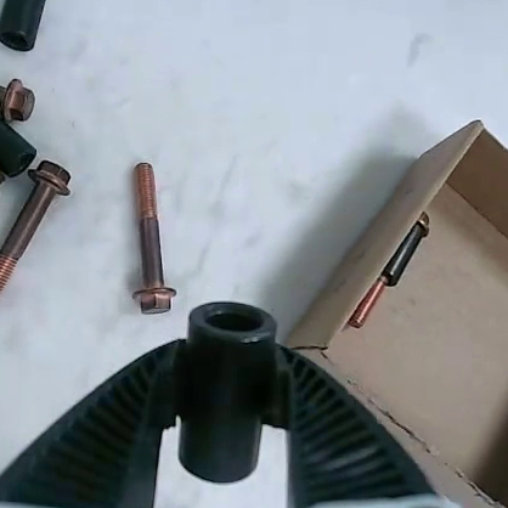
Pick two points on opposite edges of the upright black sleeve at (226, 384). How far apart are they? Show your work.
Real size ≈ 4.1 cm
Endpoints: (215, 481), (237, 303)
Size in pixels = √((237 - 215)² + (481 - 303)²) = 179 px
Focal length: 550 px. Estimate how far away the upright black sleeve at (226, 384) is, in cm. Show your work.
Distance from the camera = focal length · real size / size in pixels = 550 · 4.1 / 179 = 12.6 cm
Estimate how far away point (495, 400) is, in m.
0.316
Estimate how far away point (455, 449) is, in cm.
30.4
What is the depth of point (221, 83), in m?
0.304
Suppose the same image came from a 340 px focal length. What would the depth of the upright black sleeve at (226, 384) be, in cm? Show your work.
Distance from the camera = focal length · real size / size in pixels = 340 · 4.1 / 179 = 7.8 cm
